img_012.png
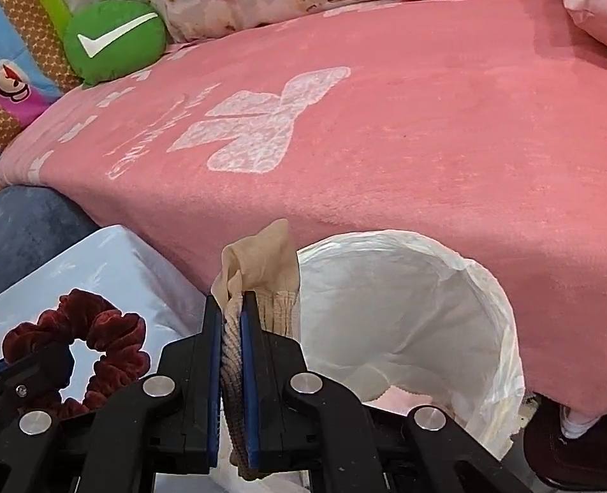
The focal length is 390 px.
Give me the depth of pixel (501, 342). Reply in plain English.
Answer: Pixel (501, 342) sits about 25.6 cm away.
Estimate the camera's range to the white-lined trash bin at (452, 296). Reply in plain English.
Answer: The camera is 33.0 cm from the white-lined trash bin at (452, 296).
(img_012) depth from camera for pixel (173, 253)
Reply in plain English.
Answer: That's 58.9 cm.
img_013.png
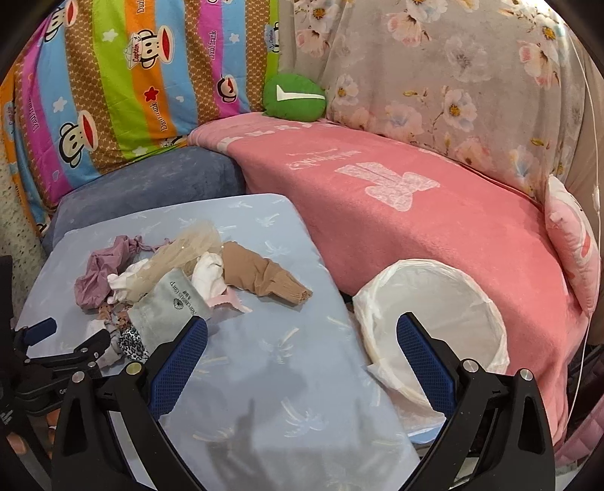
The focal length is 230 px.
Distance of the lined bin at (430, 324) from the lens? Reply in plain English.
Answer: About 40.6 cm.
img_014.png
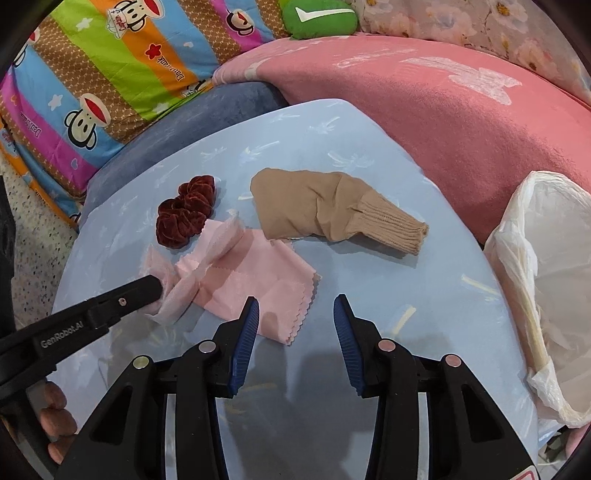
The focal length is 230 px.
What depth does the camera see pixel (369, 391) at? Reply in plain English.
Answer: About 6.4 cm.
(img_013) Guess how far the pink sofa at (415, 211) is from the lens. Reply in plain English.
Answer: Looks like 43.8 cm.
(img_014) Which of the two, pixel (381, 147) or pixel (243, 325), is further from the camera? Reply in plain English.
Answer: Probably pixel (381, 147).
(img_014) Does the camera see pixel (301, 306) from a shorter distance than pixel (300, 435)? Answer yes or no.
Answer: no
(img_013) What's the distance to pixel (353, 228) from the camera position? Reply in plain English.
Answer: Around 47.8 cm.
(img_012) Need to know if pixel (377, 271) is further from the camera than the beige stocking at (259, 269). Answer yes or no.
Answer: yes
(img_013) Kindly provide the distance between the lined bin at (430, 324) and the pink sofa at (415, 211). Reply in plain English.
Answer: Around 23.3 cm, point to point.
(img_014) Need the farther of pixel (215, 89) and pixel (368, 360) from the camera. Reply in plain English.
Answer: That would be pixel (215, 89).
